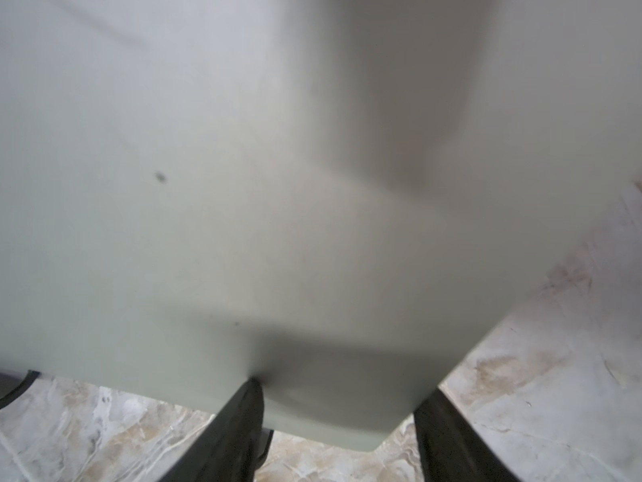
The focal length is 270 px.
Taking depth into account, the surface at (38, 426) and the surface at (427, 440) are 9.8 inches apart.
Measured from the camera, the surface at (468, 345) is 2.8 inches away.
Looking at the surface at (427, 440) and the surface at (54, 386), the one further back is the surface at (54, 386).
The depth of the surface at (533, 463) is 6.4 inches.
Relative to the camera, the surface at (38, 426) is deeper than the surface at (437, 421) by 4.6 inches.
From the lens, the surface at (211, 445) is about 2.6 inches away.
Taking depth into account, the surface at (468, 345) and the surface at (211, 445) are 2.7 inches apart.
